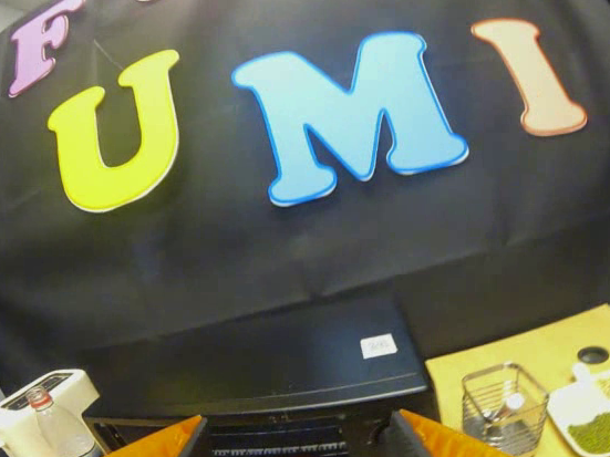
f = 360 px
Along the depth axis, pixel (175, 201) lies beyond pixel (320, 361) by 285 mm.
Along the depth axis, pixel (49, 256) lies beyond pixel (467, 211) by 97 mm.
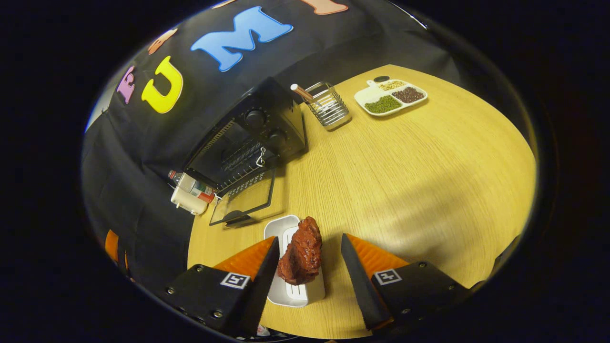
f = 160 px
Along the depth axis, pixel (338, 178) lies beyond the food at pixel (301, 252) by 123 mm.
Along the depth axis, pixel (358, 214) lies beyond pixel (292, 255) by 68 mm.
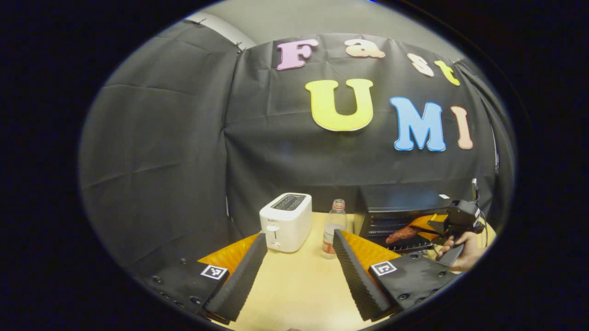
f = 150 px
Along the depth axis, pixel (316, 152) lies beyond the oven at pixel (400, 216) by 399 mm.
